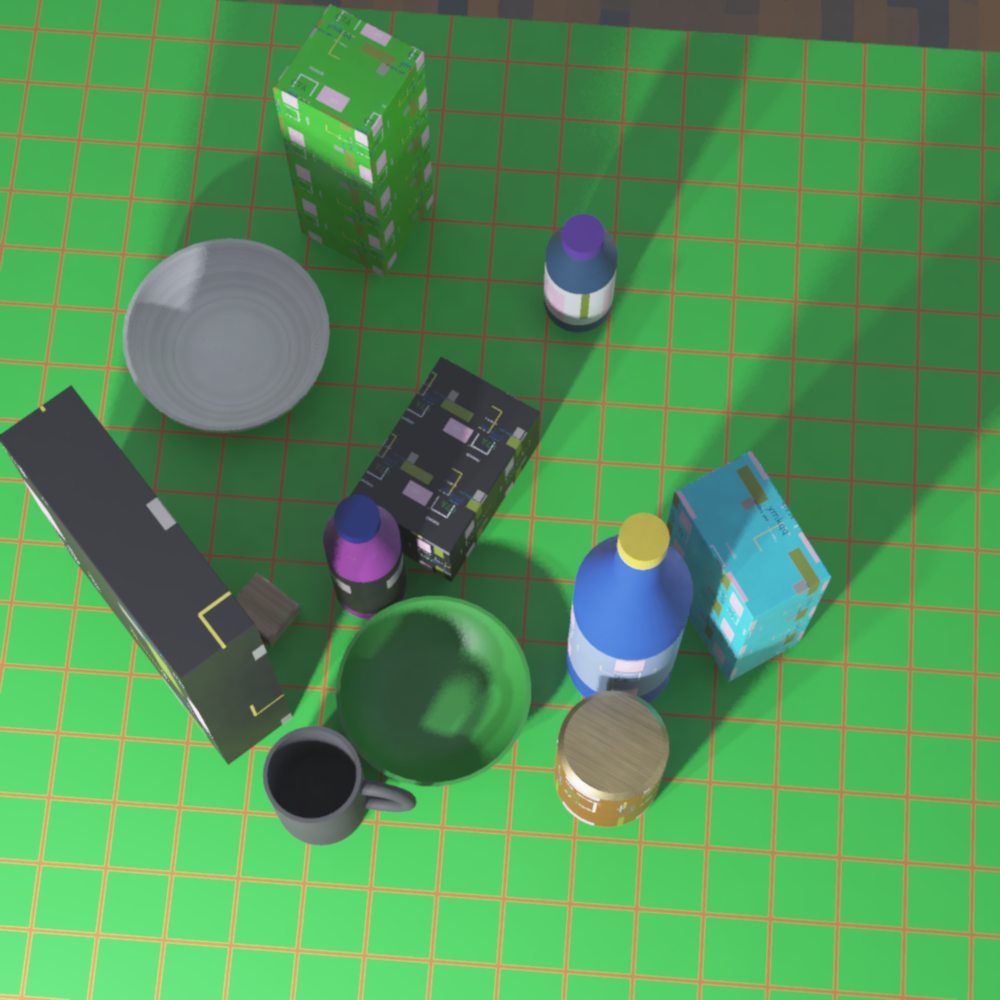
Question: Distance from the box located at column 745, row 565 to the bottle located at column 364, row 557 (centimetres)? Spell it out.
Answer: Twenty-five centimetres

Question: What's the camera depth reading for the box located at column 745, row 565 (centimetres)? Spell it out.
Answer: One hundred fifty-one centimetres

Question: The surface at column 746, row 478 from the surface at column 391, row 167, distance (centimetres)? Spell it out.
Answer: Thirty-four centimetres

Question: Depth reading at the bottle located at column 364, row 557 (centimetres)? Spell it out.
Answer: One hundred fifty-five centimetres

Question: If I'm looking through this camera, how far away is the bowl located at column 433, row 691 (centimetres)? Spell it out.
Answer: One hundred sixty-six centimetres

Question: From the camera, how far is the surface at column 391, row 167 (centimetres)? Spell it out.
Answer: One hundred sixty-three centimetres

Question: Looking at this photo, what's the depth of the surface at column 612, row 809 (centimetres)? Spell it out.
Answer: One hundred fifty-six centimetres

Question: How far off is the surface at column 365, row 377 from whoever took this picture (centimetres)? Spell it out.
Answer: One hundred seventy-four centimetres

